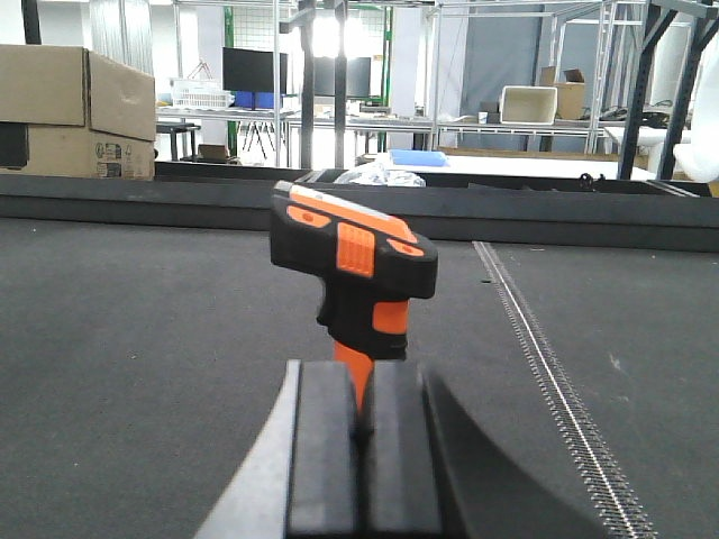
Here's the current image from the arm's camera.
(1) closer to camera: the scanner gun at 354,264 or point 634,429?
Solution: the scanner gun at 354,264
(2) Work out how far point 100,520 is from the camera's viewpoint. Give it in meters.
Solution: 0.325 m
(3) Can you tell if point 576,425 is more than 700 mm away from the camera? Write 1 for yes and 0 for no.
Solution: 0
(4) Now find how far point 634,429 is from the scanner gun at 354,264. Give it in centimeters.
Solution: 27.6 cm
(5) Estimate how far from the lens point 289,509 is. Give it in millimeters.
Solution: 81 mm
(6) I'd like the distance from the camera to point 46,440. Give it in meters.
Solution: 0.393 m
